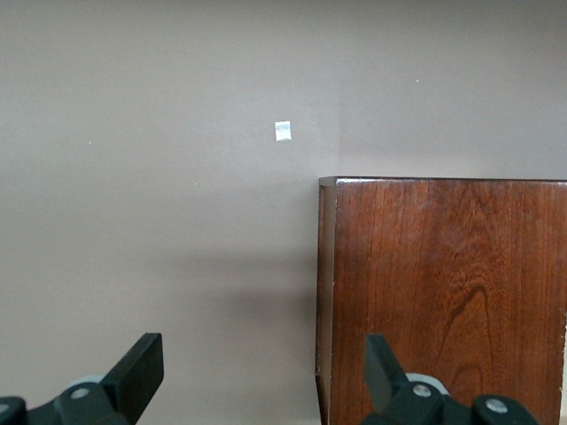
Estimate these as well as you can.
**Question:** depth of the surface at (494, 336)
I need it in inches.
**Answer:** 14.5 inches.

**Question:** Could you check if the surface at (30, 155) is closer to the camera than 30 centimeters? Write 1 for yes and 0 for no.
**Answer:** 0

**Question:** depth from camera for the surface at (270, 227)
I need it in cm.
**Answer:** 56.8 centimeters.

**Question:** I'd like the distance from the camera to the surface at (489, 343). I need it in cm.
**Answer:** 37.0 centimeters.

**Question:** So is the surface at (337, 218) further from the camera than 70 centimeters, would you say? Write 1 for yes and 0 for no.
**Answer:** 0

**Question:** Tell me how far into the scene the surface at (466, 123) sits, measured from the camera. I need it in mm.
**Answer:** 554 millimeters.

